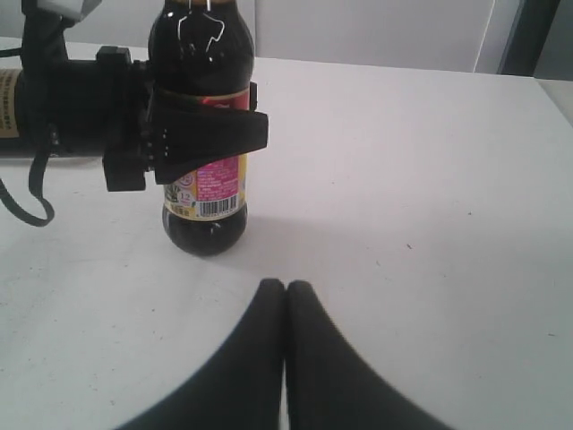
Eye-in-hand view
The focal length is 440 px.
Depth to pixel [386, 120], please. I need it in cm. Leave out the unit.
53.7
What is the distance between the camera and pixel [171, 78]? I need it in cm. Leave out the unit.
24.7
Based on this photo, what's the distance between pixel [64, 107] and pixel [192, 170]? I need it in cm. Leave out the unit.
8.0
